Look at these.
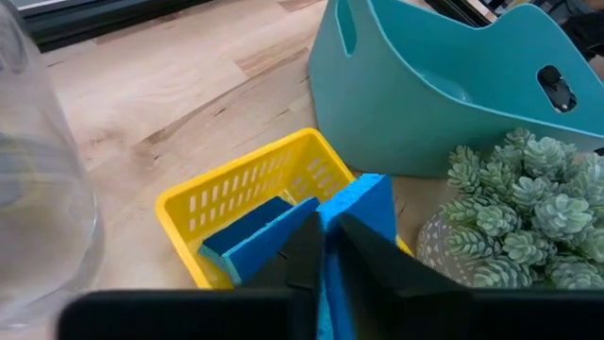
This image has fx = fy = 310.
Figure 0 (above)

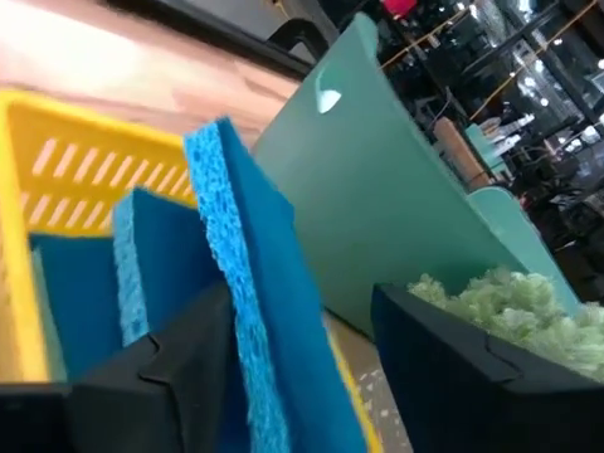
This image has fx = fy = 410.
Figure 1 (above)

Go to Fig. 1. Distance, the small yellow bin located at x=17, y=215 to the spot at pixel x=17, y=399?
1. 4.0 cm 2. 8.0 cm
2.
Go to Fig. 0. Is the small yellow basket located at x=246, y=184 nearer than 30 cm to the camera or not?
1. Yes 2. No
1.
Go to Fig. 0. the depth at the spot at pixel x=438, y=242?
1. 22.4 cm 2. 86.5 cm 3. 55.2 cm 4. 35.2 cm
1.
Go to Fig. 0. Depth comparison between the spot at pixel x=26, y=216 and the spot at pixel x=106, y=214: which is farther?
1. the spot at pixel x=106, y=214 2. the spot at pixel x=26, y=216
1.
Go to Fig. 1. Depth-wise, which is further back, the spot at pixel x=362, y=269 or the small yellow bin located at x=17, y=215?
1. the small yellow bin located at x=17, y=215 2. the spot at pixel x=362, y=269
2.
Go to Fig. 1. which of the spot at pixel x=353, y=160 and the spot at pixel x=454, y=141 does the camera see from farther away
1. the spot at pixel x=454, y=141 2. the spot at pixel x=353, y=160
1.
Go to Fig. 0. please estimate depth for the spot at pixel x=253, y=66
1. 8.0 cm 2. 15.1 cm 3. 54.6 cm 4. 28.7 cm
4.
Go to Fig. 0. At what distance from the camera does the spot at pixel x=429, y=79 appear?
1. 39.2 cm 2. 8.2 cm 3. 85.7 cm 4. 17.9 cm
1.
